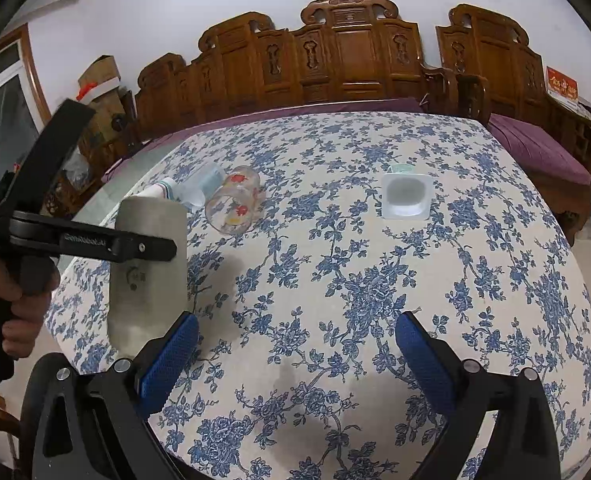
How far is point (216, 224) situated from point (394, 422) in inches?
13.55

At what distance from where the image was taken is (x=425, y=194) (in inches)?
10.34

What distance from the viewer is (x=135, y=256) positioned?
148 millimetres

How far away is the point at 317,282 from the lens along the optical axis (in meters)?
0.252

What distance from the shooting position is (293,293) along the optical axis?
9.77 inches

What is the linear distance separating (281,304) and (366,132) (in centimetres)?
44.6

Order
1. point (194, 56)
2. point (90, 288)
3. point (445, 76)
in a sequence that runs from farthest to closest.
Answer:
point (194, 56) > point (445, 76) > point (90, 288)

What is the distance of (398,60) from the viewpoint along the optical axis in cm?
92.2

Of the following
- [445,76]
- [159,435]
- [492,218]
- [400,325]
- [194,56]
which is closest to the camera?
[400,325]

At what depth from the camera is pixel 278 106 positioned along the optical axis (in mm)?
1275

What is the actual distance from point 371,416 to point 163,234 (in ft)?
0.731

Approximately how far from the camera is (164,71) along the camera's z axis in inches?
51.44

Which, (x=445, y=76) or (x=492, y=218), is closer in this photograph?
(x=492, y=218)

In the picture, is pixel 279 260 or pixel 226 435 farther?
pixel 279 260

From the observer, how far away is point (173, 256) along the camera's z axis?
182mm

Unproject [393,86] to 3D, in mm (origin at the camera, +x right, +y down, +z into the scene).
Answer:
(509, -805, 1014)

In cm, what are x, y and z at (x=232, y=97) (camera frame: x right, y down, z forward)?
(-39.7, -90.9, 131.9)

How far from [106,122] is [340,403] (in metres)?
2.273

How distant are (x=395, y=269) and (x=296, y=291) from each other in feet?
0.355

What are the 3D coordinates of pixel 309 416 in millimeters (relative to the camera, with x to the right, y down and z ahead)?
(11, 141, 158)

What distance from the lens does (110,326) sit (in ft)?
0.516

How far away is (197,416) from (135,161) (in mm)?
1079

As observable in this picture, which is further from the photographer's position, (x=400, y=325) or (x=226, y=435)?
(x=226, y=435)
